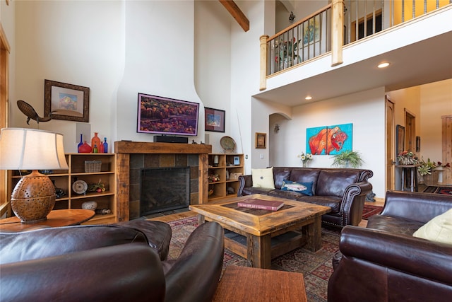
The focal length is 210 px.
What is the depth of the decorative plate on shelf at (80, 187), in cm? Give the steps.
Edges: (71, 187), (87, 187)
Physical size ≈ 24.0 cm
Size in the image = 87 - 71 = 16 px
Distance = focal length * physical size / size in the image = 210 * 24.0 / 16 = 315.0 cm
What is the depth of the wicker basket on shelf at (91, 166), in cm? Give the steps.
Edges: (84, 166), (101, 166)
Physical size ≈ 26.6 cm
Size in the image = 101 - 84 = 17 px
Distance = focal length * physical size / size in the image = 210 * 26.6 / 17 = 328.6 cm
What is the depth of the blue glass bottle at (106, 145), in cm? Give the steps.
Edges: (104, 137), (106, 153)
Physical size ≈ 26.4 cm
Size in the image = sqrt((106 - 104)^2 + (153 - 137)^2) = 16 px
Distance = focal length * physical size / size in the image = 210 * 26.4 / 16 = 346.5 cm
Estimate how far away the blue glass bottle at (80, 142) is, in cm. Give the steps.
Edges: (82, 134), (78, 152)
Physical size ≈ 29.0 cm
Size in the image = sqrt((82 - 78)^2 + (152 - 134)^2) = 18 px
Distance = focal length * physical size / size in the image = 210 * 29.0 / 18 = 338.3 cm
